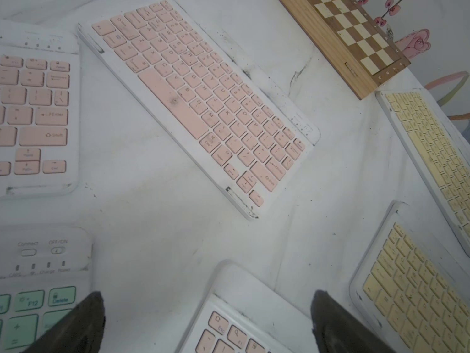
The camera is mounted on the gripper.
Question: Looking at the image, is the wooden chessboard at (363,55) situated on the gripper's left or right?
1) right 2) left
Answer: 1

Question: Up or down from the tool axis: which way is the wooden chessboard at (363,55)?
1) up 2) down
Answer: 1

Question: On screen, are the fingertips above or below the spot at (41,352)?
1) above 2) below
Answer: 1

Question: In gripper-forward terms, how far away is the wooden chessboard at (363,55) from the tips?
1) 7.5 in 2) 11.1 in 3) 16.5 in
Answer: 2

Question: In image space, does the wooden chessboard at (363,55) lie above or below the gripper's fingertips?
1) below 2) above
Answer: 2

